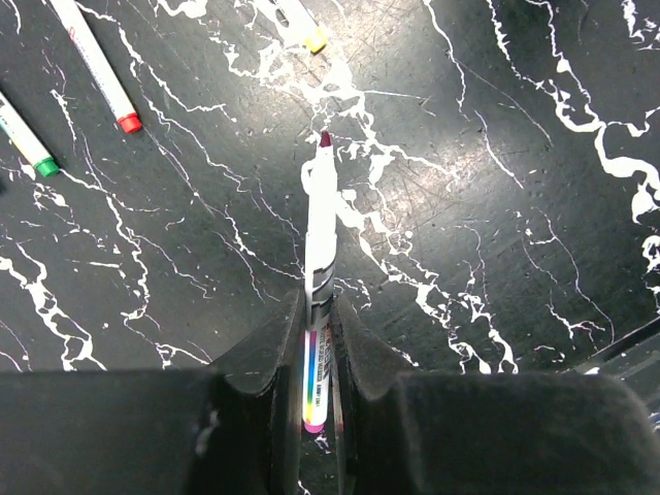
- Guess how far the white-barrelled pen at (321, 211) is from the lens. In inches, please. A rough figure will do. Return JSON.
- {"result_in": 5}
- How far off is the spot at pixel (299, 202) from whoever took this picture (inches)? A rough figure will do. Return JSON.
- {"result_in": 9}
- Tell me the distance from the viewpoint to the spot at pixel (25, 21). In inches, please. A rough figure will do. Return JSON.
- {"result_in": 8}
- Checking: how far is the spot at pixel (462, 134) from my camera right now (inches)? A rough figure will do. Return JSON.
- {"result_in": 9}
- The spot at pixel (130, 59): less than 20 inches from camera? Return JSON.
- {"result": true}
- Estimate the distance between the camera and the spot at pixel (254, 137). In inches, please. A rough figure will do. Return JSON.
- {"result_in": 9}
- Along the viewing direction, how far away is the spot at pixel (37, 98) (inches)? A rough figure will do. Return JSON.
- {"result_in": 9}
